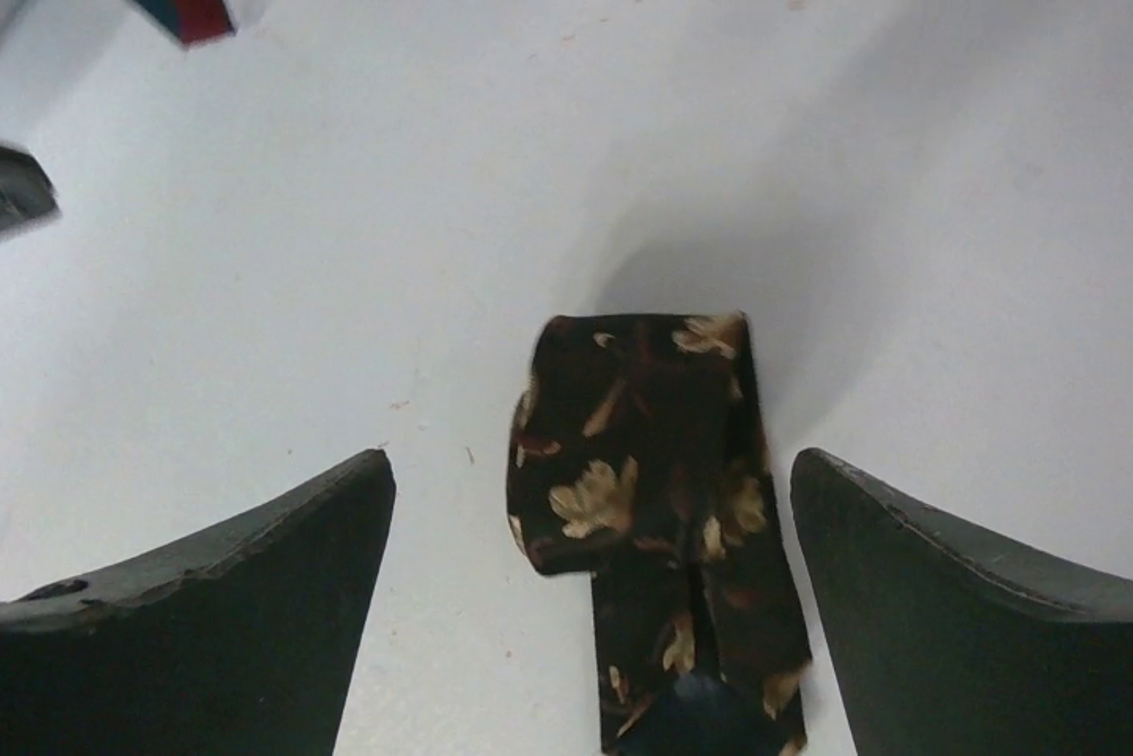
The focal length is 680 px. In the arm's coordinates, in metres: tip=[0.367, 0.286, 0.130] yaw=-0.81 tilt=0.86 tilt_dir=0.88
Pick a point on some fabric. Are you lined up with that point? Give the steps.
Fabric: pixel (638, 465)
Going straight down, the gripper lands at: (614, 433)
Error right in the picture ≈ 0.008 m
Error up in the picture ≈ -0.009 m
Picture right, in the arm's axes = (cos(yaw), sin(yaw)) = (cos(-0.81), sin(-0.81)) = (0.689, -0.724)
Picture up, in the arm's axes = (-sin(yaw), cos(yaw)) = (0.724, 0.689)
Move = error right × picture right + error up × picture up = 0.008 × (0.689, -0.724) + (-0.009) × (0.724, 0.689) = (-0.001, -0.012) m
Target = tip + move = (0.367, 0.286) + (-0.001, -0.012) = (0.366, 0.274) m
Length of the move = √((-0.001)² + (-0.012)²) = 0.012 m
Lined up (within 0.02 m)? 0.012 < 0.02, so yes
